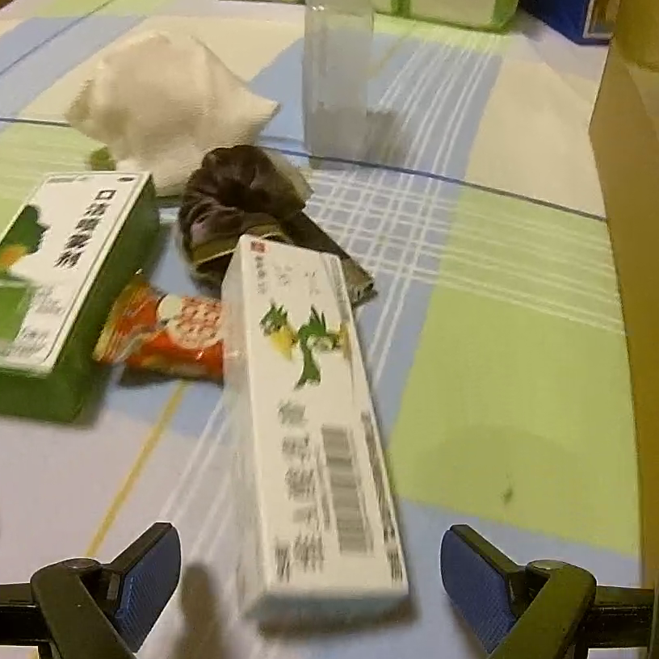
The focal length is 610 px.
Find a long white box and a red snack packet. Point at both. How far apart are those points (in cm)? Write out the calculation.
Long white box: at (312, 414), depth ~ 17.1 cm
Red snack packet: at (170, 333), depth ~ 20.9 cm
Difference in the image plane ~ 5.6 cm
Depth difference = 20.9 - 17.1 = 3.8 cm
Total distance = sqrt(difference in the image plane**2 + depth difference**2) = sqrt(5.6**2 + 3.8**2) = 6.8 cm
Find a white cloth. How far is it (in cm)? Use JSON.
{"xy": [166, 99], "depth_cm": 25.5}
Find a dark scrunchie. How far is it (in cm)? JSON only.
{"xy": [239, 196], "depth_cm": 23.2}
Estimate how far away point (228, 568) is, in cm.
17.8
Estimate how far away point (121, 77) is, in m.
0.251
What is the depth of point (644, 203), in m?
0.216
